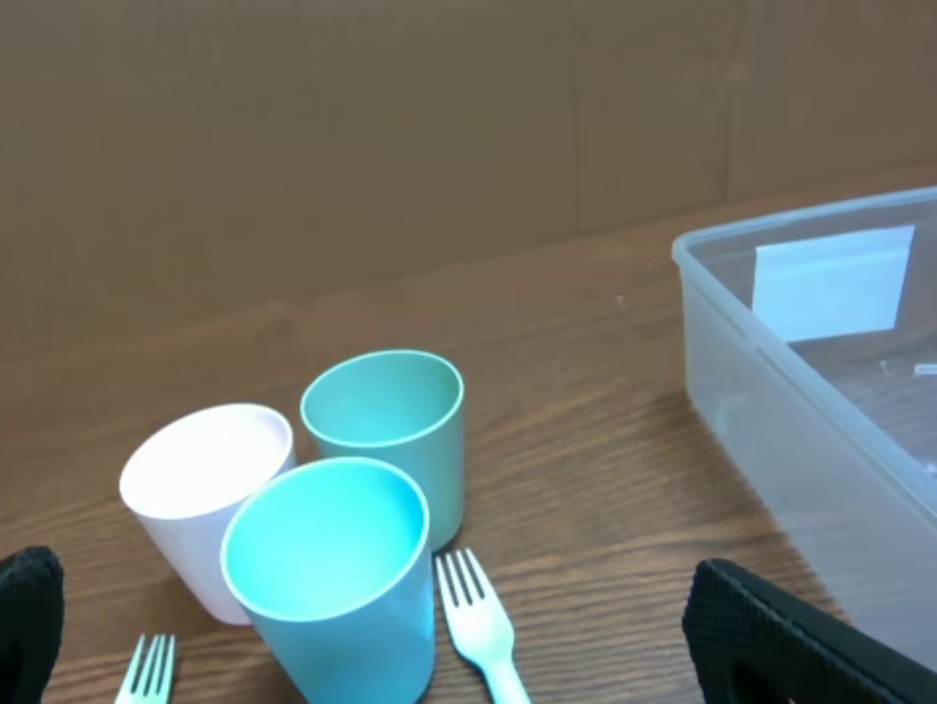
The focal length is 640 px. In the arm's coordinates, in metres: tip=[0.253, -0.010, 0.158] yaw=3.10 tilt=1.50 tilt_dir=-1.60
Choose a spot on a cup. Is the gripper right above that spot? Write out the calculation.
Cup: pixel (206, 461)
Going straight down, the gripper lands: below the picture
Error right in the picture ~ -0.103 m
Error up in the picture ~ 0.172 m
Picture right, in the arm's axes = (cos(yaw), sin(yaw)) = (cos(3.10), sin(3.10)) = (-0.999, 0.042)
Picture up, in the arm's axes = (-sin(yaw), cos(yaw)) = (-0.042, -0.999)
Move = error right * picture right + error up * picture up = -0.103 * (-0.999, 0.042) + 0.172 * (-0.042, -0.999) = (0.096, -0.176) m
New position = tip + move = (0.253, -0.010) + (0.096, -0.176) = (0.349, -0.186) m
Length of the move = sqrt(0.096**2 + (-0.176)**2) = 0.200 m
Lined up (within 0.02 m)? 0.200 >= 0.02, so no
